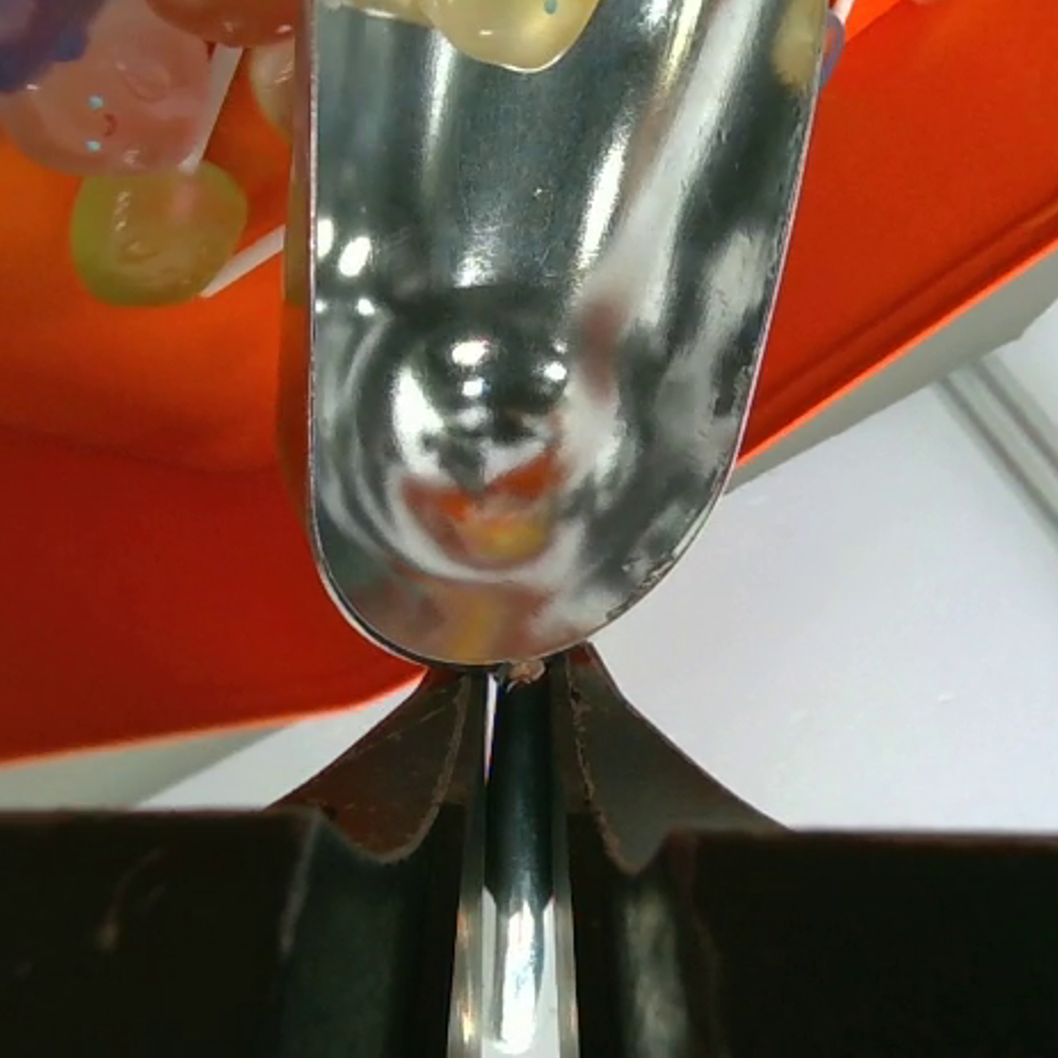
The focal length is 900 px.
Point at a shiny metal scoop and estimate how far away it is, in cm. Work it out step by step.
Pixel: (544, 252)
Edge pixels: (562, 58), (562, 647)
Size in the image = 647 - 58 = 589 px
Real size ~ 6.9 cm
Depth = focal length * real size / size in the image = 900 * 6.9 / 589 = 10.5 cm
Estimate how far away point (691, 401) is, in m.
0.11
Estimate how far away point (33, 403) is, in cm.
13.9
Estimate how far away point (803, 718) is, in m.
0.48
